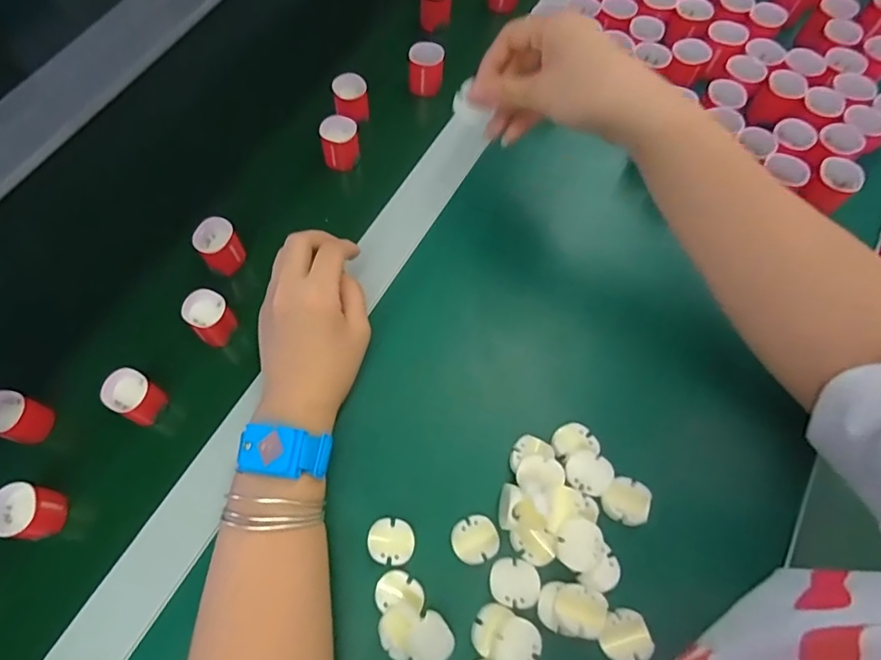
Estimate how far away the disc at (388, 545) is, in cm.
32.2
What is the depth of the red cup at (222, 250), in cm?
40.7
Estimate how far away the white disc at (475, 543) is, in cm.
32.1
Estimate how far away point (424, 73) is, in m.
0.469
